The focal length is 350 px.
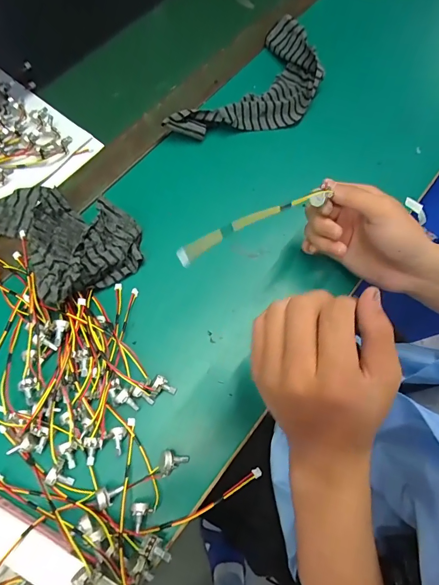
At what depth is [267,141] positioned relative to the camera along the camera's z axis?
48.1 cm

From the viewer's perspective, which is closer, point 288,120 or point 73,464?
point 73,464

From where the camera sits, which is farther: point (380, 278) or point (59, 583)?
point (380, 278)

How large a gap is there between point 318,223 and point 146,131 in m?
0.273

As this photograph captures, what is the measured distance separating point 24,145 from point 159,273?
0.828 ft

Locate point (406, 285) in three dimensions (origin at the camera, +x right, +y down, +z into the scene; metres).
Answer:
(0.182, -0.007, 0.343)

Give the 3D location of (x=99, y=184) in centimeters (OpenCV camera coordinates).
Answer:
(-14.6, -13.2, 42.7)

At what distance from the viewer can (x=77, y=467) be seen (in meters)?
0.323

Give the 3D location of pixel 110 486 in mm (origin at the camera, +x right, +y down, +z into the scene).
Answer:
(-99, 176, 319)

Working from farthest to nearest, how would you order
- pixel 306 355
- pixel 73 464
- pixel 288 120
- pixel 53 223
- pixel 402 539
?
pixel 288 120
pixel 53 223
pixel 73 464
pixel 402 539
pixel 306 355

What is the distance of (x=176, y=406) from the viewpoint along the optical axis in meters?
0.347

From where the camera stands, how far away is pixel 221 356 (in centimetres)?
36.1

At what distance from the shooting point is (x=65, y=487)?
31.5 cm

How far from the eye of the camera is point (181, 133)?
0.444 meters

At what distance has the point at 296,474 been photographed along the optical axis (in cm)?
25.7

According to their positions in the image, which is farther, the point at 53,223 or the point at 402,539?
the point at 53,223

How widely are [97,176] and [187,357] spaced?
0.252 metres

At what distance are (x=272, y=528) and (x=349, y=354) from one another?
0.374 m

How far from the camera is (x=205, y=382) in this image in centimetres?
35.3

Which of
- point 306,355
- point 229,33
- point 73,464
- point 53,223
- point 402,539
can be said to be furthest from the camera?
point 229,33

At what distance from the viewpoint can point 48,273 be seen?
12.64 inches

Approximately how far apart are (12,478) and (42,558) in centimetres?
7.4

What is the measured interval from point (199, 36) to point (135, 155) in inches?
20.65
